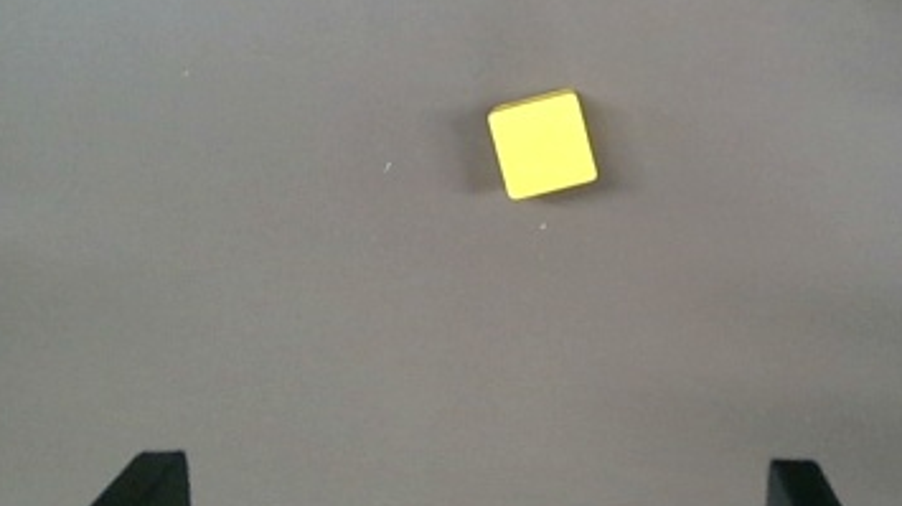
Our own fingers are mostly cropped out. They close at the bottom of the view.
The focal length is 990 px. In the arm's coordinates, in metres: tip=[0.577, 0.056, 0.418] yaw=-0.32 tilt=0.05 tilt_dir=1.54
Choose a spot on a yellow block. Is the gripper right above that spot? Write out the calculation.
Yellow block: at (542, 146)
Spot straight below the gripper: (536, 189)
Gap right in the picture: about 0.004 m
Gap up in the picture: about 0.023 m
Picture right, in the arm's axes = (cos(yaw), sin(yaw)) = (cos(-0.32), sin(-0.32)) = (0.949, -0.315)
Picture up, in the arm's axes = (-sin(yaw), cos(yaw)) = (0.315, 0.949)
Move = gap right * picture right + gap up * picture up = 0.004 * (0.949, -0.315) + 0.023 * (0.315, 0.949) = (0.011, 0.021) m
Goal = tip + move = (0.577, 0.056) + (0.011, 0.021) = (0.588, 0.077) m
Distance to move = sqrt(0.011^2 + 0.021^2) = 0.024 m
Lined up (within 0.02 m)? 0.024 >= 0.02, so no
